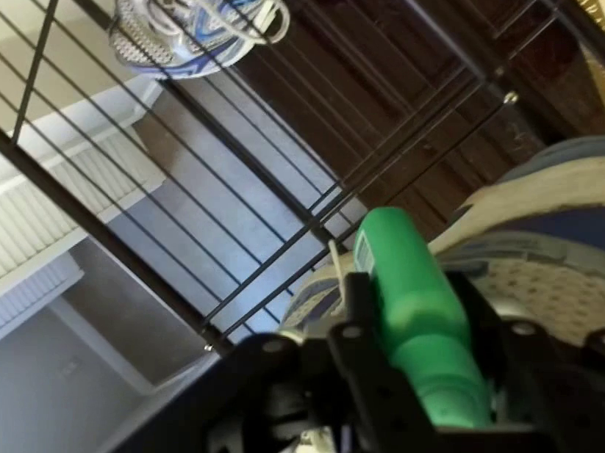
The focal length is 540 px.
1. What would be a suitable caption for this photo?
A robot gripper holds a green bottle beside sneakers on a wire shoe rack.
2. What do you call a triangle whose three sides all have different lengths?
It is called a scalene triangle.
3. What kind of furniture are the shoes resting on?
A dark metal wire rack
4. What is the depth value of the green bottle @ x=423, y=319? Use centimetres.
13 cm.
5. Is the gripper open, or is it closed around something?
The gripper is closed around an object.
